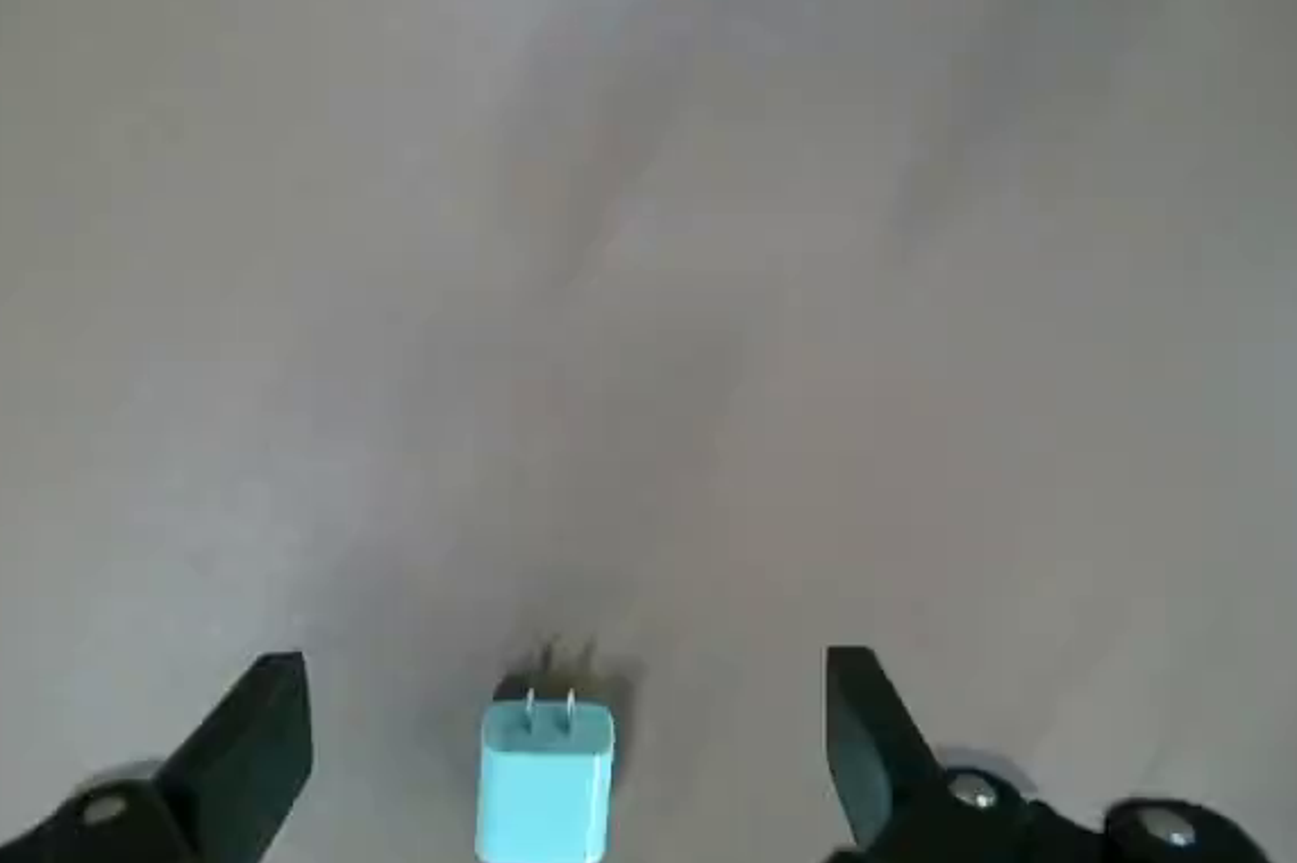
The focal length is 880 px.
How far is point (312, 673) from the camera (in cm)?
28.9
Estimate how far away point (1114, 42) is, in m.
0.26
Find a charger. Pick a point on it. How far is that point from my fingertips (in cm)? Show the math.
Where the fingertips would meet: pixel (574, 655), depth ≈ 15.6 cm
Charger: pixel (546, 757), depth ≈ 27.1 cm
Forward = object depth − fingertip depth = 27.1 − 15.6 = 11.5 cm
Right of the fingertips ≈ -1.5 cm
Down from the fingertips ≈ 7.3 cm
Straight-line distance = √(forward² + right² + down²) = √(11.5² + (-1.5)² + 7.3²) = 13.7 cm
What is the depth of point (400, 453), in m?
0.27
